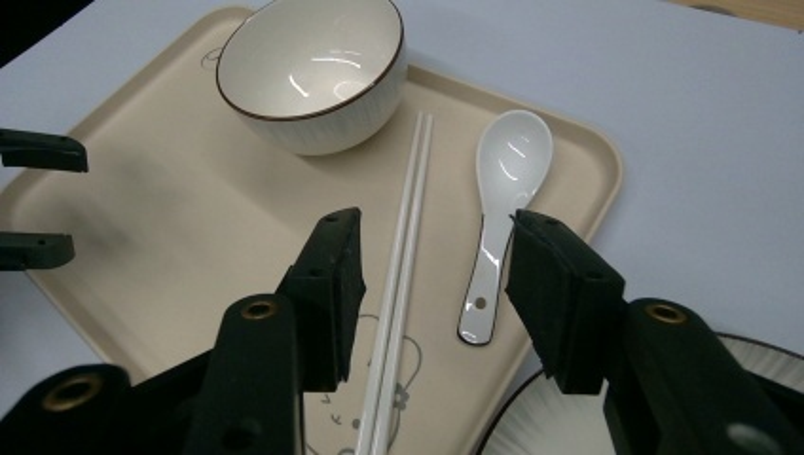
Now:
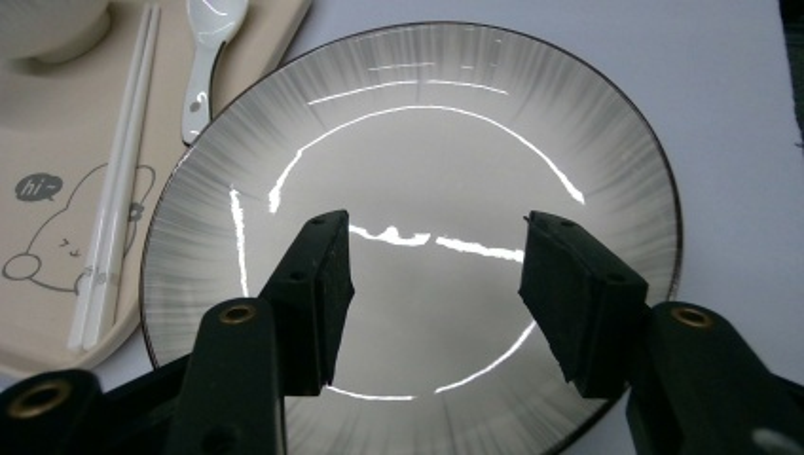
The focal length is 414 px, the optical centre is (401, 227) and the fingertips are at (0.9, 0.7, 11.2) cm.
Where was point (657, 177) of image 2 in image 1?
out of view
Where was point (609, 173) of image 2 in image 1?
out of view
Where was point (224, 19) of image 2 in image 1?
[516, 186]
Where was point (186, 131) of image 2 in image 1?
[466, 329]
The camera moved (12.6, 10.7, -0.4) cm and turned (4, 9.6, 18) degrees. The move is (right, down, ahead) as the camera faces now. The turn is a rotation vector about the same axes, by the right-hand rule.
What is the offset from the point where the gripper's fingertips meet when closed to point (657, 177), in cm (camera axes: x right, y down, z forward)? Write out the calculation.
In image 1: out of view, so can't triangulate
Depth ≈ 12.6 cm
Right of the camera = (x - centre x) · depth / focal length = (657 - 401) · 12.6 / 414 = 7.8 cm
Down from the camera = (y - centre y) · depth / focal length = (177 - 227) · 12.6 / 414 = -1.5 cm
Offset = (right, down, depth) - fingertips = (7.8, -1.5, 12.6) - (0.9, 0.7, 11.2) = (6.9, -2.2, 1.4) cm
Between the fingers? no
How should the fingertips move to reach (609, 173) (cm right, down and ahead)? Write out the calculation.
In image 1: out of view, so can't triangulate
Depth ≈ 14.3 cm
Right of the camera = (x - centre x) · depth / focal length = (609 - 401) · 14.3 / 414 = 7.2 cm
Down from the camera = (y - centre y) · depth / focal length = (173 - 227) · 14.3 / 414 = -1.9 cm
Offset = (right, down, depth) - fingertips = (7.2, -1.9, 14.3) - (0.9, 0.7, 11.2) = (6.3, -2.6, 3.1) cm
Between the fingers? no
